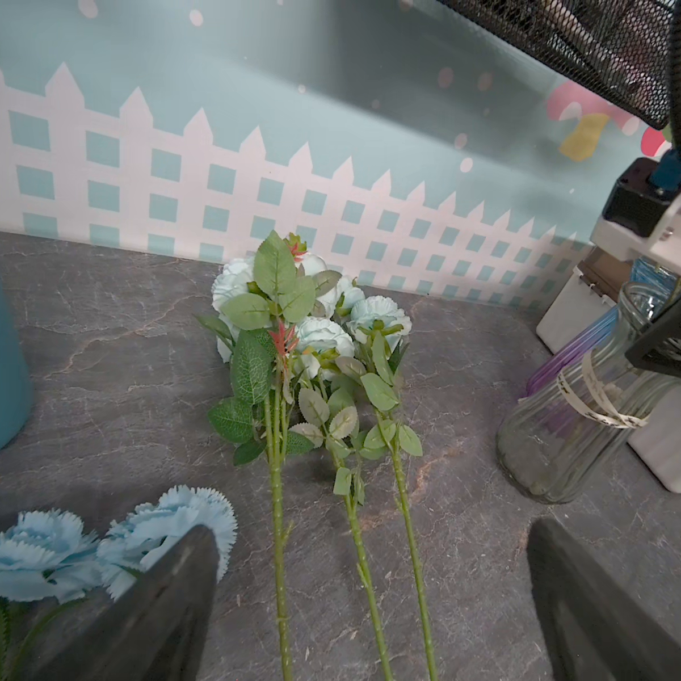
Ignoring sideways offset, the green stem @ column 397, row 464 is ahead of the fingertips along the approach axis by 18 cm.
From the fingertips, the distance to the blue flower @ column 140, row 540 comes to 18 cm.
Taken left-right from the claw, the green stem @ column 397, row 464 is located 2 cm right.
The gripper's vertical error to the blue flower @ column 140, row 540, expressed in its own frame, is 10 cm down.
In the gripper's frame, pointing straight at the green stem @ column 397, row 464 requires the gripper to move down.
